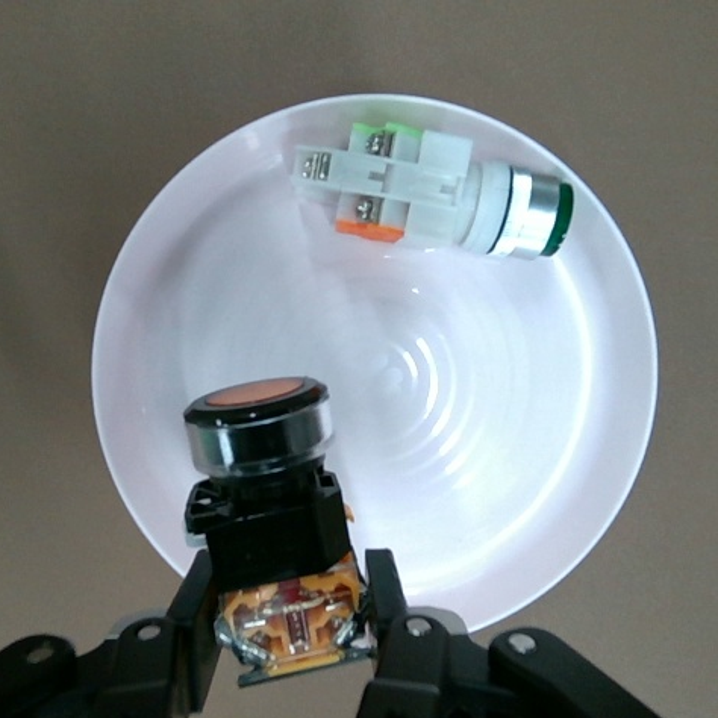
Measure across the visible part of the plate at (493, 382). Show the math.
Real span ≈ 18.3 cm
Edge pixels: (103, 297), (655, 403)
Span in the image = √((655 − 103)² + (403 − 297)²) = 562 px
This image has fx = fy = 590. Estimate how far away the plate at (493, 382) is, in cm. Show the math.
Distance from the camera = focal length × real span ÷ span in the image = 590 × 18.3 ÷ 562 = 19.2 cm
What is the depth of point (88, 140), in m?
0.197
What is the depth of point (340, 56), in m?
0.192
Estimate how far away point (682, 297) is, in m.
0.203
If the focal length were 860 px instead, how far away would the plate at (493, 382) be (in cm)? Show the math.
Distance from the camera = focal length × real span ÷ span in the image = 860 × 18.3 ÷ 562 = 28.0 cm
